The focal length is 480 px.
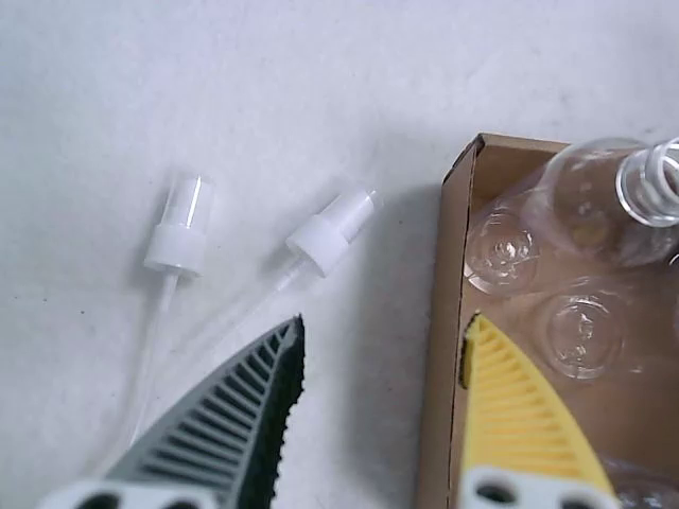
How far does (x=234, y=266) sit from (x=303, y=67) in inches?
4.26

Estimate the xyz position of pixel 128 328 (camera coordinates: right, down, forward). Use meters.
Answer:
(-0.090, 0.031, 0.206)

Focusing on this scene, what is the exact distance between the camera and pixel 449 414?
0.556 ft

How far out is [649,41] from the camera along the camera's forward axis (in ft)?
0.88

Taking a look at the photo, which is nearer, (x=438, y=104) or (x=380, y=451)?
(x=380, y=451)

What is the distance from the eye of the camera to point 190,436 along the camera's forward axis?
0.274ft

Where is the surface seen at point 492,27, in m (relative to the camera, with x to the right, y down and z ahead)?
(0.083, -0.124, 0.260)

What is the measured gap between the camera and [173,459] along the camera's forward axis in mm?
80

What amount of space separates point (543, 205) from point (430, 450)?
0.10 m

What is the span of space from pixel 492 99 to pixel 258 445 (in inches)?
8.69

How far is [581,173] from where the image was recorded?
0.452 feet

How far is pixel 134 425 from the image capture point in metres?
0.20

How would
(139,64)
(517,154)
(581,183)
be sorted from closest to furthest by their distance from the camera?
(581,183) < (517,154) < (139,64)

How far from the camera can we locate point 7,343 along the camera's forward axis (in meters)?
0.20

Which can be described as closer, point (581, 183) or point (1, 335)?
point (581, 183)

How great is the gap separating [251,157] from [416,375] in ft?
0.42

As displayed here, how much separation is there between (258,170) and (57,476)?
153 mm

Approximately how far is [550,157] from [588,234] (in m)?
0.06

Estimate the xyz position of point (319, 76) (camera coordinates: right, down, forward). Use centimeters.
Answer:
(-1.0, -9.1, 24.3)

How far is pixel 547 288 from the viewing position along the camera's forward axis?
0.23 meters

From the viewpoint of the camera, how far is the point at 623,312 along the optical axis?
8.90 inches

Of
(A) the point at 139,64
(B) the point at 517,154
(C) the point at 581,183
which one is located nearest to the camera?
(C) the point at 581,183

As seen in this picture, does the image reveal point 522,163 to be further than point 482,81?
No
